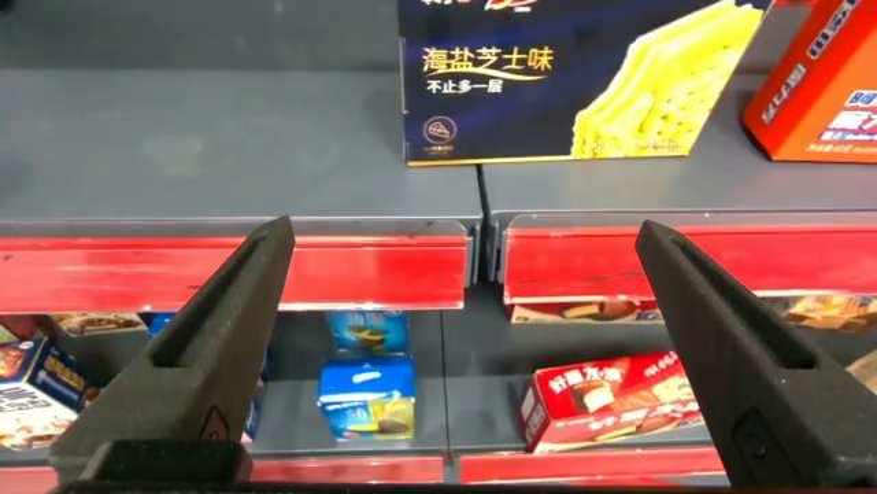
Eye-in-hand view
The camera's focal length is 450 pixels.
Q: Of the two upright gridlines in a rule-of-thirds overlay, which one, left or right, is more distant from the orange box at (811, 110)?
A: left
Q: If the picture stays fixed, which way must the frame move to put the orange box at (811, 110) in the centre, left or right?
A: right
